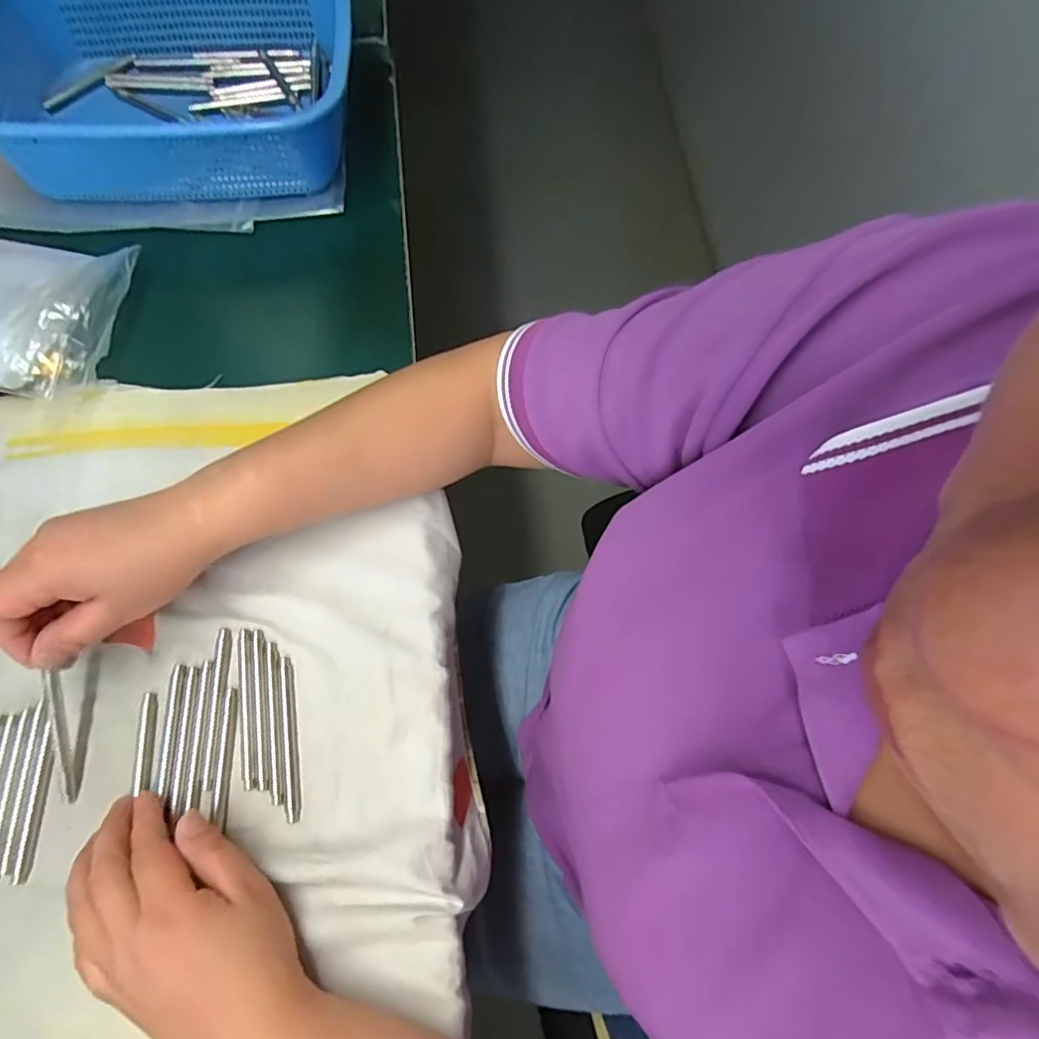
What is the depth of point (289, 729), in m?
0.34
